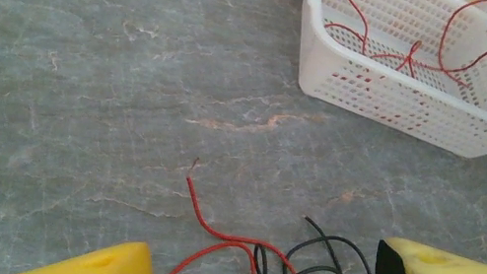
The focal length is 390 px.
> How far to go forward till I'm level with the basket near (390,96)? Measure in millimetres. Number only.
333
> The gripper must shift which way to line up with the basket near (390,96), left or right?
right
